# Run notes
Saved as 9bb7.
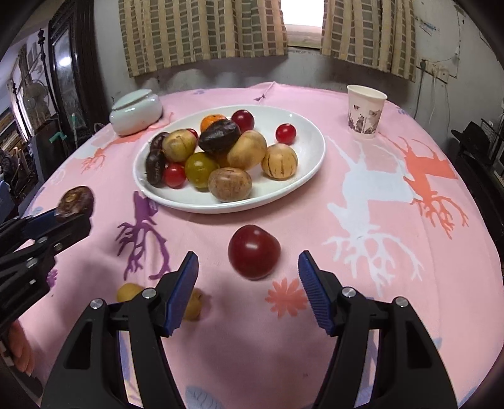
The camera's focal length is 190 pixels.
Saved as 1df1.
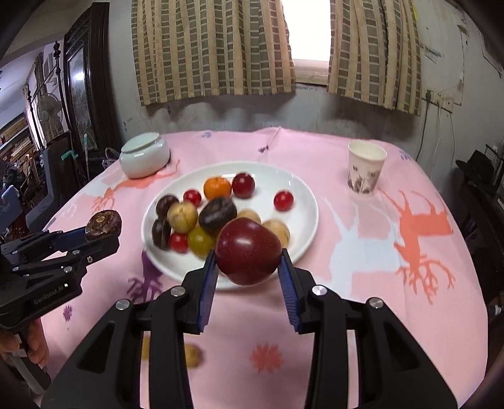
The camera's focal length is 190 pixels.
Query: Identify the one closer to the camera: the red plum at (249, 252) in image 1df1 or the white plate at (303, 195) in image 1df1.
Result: red plum
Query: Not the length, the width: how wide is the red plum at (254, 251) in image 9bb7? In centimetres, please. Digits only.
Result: 3.9
